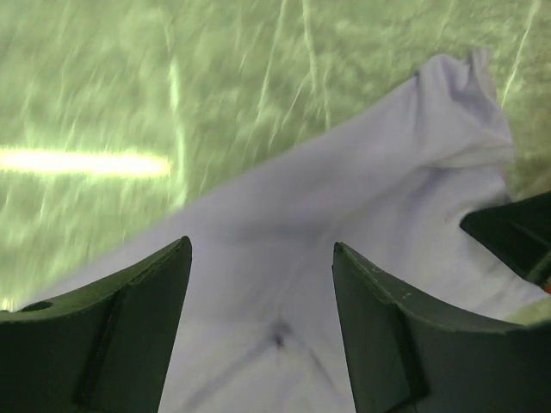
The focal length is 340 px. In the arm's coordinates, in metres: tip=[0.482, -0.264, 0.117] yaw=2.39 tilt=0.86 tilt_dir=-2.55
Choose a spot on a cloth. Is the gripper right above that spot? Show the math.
Cloth: at (387, 185)
Going straight down, the gripper lands at: (232, 226)
Gap right in the picture: about 0.121 m
Gap up in the picture: about 0.031 m
Picture right, in the arm's axes = (cos(yaw), sin(yaw)) = (cos(2.39), sin(2.39)) = (-0.731, 0.683)
Picture up, in the arm's axes = (-sin(yaw), cos(yaw)) = (-0.683, -0.731)
Move = gap right * picture right + gap up * picture up = 0.121 * (-0.731, 0.683) + 0.031 * (-0.683, -0.731) = (-0.110, 0.060) m
Goal = tip + move = (0.482, -0.264) + (-0.110, 0.060) = (0.372, -0.204) m
Length of the move = sqrt((-0.110)^2 + 0.060^2) = 0.125 m
Lined up (within 0.02 m)? 0.125 >= 0.02, so no
